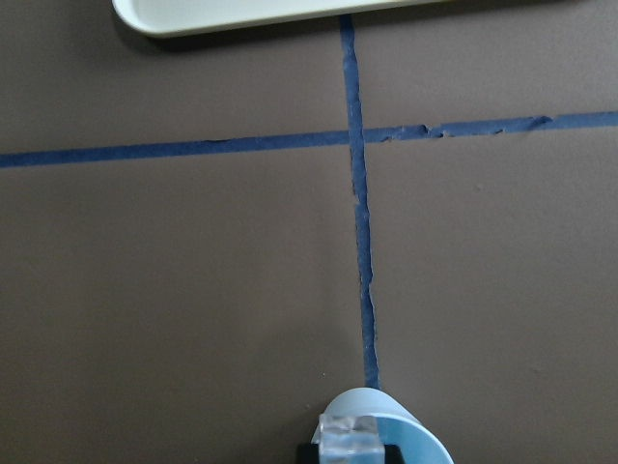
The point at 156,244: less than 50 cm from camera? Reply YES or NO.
YES.
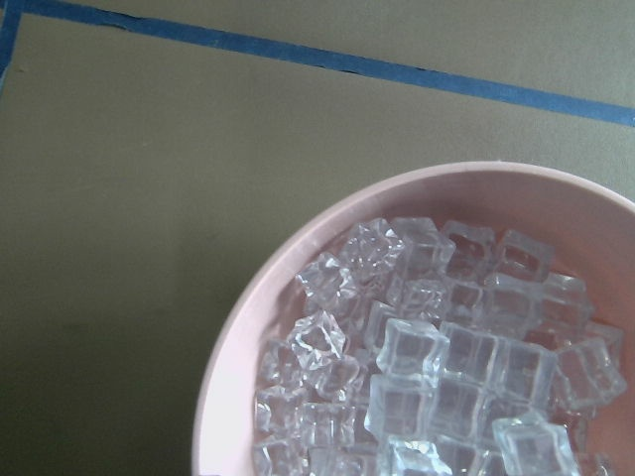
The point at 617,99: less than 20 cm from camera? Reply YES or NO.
NO.
